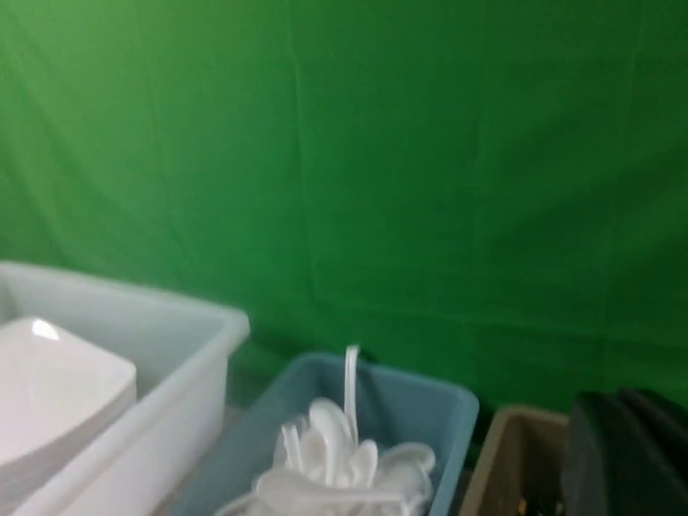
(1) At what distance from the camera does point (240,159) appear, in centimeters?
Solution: About 72.7 cm
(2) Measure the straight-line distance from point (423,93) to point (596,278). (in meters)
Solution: About 0.242 m
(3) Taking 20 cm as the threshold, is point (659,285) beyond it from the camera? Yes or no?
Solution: Yes
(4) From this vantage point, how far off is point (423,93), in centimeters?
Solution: About 61.2 cm
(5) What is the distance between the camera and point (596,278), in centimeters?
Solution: About 61.3 cm
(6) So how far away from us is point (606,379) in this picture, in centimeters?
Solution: About 64.8 cm
